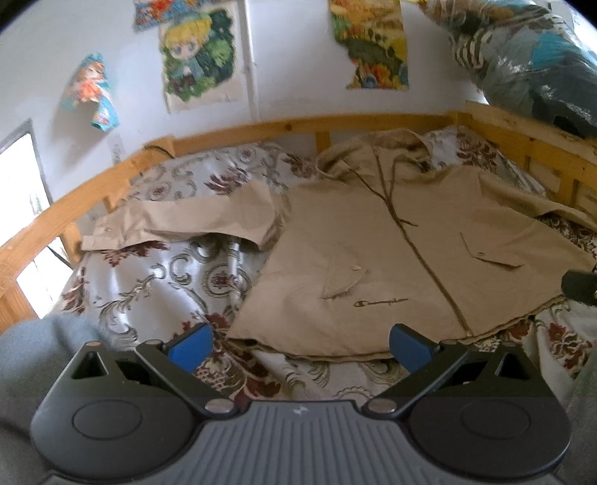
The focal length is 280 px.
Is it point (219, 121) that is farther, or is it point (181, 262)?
point (219, 121)

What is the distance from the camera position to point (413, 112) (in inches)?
33.20

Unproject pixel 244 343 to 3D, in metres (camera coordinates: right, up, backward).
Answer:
(-0.068, -0.104, -0.319)

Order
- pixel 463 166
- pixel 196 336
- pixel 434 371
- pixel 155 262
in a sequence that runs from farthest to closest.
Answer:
pixel 463 166, pixel 155 262, pixel 196 336, pixel 434 371

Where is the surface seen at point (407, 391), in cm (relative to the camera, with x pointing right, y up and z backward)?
(2.8, -3.6, -6.4)

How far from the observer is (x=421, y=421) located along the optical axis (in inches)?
1.98

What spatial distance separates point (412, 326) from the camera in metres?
0.333

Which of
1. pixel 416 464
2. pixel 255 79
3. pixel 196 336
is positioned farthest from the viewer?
pixel 255 79

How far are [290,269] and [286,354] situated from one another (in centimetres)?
17.4

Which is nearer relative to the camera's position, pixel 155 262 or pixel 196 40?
pixel 155 262

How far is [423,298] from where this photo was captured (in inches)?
14.57

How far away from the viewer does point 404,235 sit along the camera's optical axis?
1.754ft

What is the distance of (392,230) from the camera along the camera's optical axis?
0.556 m

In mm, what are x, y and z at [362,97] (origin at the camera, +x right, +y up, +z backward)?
(208, 551, -816)

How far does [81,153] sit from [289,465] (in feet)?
4.096

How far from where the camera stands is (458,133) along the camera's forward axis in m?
0.703

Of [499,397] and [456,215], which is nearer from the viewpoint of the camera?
[499,397]

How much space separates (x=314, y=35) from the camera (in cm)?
68.9

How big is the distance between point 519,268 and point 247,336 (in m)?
0.453

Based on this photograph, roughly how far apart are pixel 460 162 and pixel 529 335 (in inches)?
21.51

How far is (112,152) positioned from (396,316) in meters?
1.084

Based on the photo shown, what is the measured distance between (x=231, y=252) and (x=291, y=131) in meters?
0.533

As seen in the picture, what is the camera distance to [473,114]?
75.9 cm
